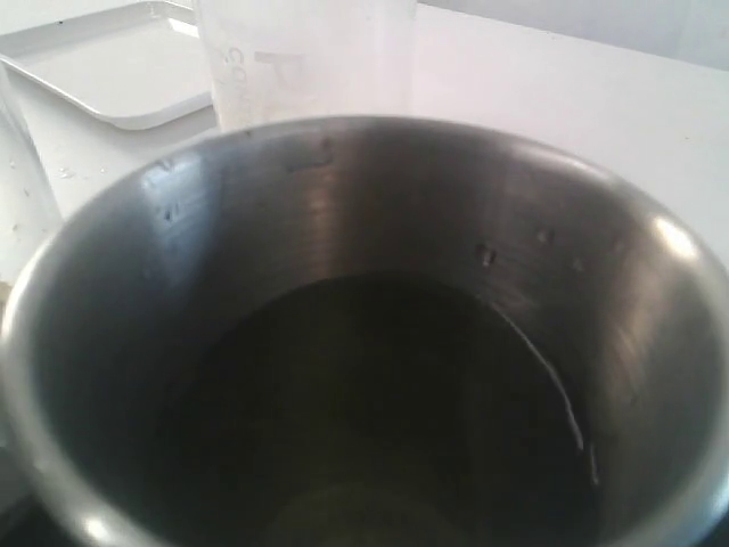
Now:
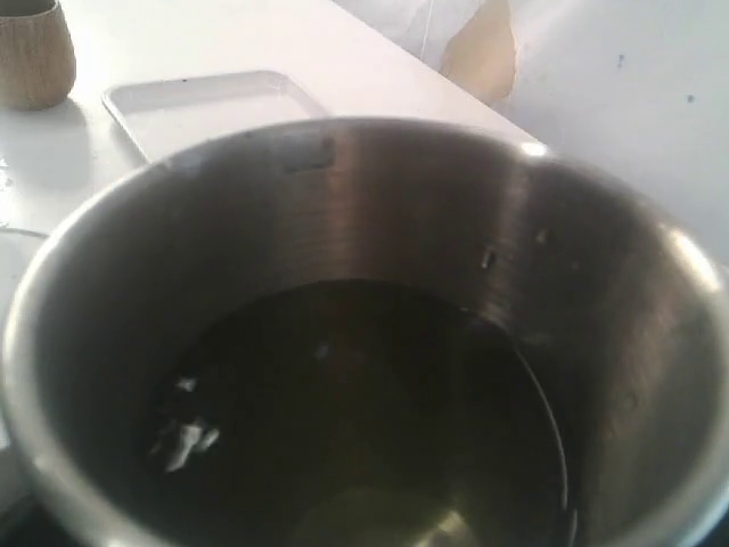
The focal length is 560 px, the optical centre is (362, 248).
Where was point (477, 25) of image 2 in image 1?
out of view
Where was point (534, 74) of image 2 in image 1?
out of view
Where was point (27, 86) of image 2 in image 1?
out of view
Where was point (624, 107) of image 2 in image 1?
out of view
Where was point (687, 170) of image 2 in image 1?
out of view
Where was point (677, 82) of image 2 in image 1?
out of view
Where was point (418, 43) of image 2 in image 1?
out of view
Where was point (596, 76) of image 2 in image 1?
out of view
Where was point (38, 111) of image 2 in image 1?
out of view
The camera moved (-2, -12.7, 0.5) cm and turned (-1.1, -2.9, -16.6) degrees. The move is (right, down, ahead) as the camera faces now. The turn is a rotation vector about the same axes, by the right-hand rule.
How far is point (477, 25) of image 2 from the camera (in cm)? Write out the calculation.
In image 1: out of view, so can't triangulate
Depth by eye ≈ 68.8 cm
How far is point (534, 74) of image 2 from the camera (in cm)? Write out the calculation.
In image 1: out of view, so can't triangulate
Depth by eye ≈ 63.3 cm
